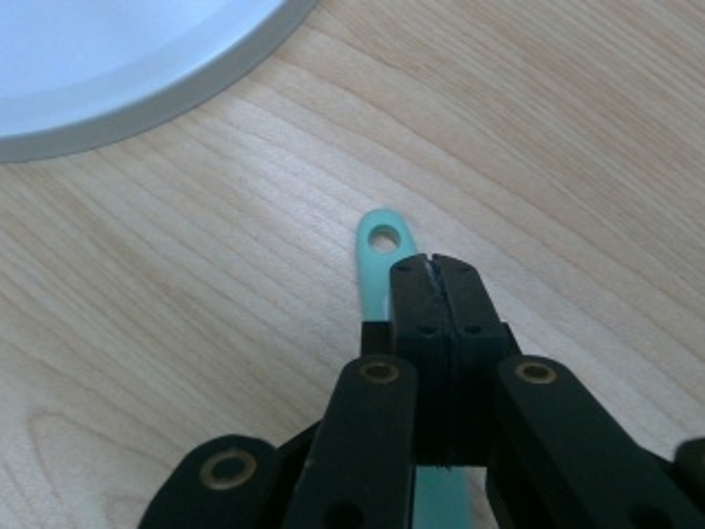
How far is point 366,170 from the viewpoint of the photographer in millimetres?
132

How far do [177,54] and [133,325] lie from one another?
0.238 feet

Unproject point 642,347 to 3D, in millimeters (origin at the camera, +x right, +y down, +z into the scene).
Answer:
(74, 21, 117)

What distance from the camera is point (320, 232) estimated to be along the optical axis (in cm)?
12.8

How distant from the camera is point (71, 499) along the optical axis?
0.116 metres

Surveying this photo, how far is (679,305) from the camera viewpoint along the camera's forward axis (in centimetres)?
11.8

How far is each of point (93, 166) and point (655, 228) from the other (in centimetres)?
15.4

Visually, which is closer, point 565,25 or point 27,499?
point 27,499

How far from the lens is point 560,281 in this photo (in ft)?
0.399

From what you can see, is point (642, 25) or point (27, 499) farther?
point (642, 25)

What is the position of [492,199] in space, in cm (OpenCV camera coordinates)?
(3.8, -1.8, 12.8)

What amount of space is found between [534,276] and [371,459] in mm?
84

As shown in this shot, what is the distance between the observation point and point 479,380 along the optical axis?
0.249 feet

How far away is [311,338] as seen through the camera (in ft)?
0.400

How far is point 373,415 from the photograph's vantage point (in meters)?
0.061

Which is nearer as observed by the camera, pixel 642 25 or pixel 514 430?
pixel 514 430

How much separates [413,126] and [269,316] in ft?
0.214
